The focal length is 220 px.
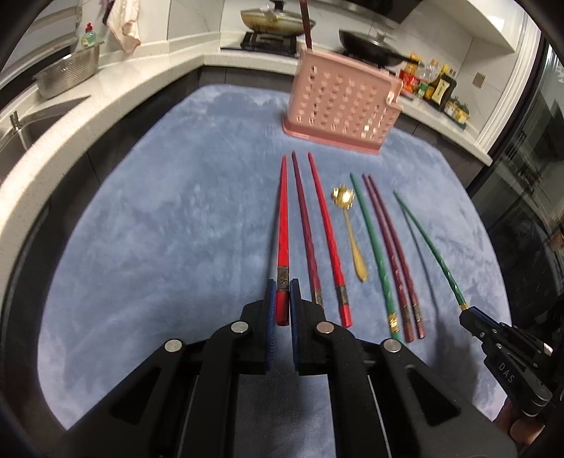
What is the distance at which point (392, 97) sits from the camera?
299mm

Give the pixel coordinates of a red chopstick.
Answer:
[282,225]

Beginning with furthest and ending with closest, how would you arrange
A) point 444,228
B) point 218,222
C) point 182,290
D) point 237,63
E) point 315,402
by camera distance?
1. point 237,63
2. point 444,228
3. point 218,222
4. point 182,290
5. point 315,402

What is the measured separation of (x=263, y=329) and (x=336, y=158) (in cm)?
29.9

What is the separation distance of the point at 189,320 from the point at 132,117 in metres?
0.39

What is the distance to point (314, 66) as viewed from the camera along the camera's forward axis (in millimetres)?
233

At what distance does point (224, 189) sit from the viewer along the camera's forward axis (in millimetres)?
236

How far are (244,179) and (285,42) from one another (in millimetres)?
844

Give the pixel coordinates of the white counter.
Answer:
[53, 141]

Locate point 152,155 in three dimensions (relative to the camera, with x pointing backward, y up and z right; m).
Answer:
(-0.249, 0.102, -0.180)

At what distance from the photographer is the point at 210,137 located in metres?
0.29

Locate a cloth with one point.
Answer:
(123,25)

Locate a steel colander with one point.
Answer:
[67, 76]

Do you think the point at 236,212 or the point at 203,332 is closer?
the point at 203,332

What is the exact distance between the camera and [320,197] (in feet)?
0.83

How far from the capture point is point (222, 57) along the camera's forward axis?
0.50 meters

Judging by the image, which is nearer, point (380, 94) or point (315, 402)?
point (315, 402)

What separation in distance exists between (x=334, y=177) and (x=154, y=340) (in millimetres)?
281

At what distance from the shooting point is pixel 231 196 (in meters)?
0.23

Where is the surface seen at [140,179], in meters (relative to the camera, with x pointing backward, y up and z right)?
(-0.221, 0.061, -0.176)

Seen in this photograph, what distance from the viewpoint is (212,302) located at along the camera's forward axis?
0.16 metres
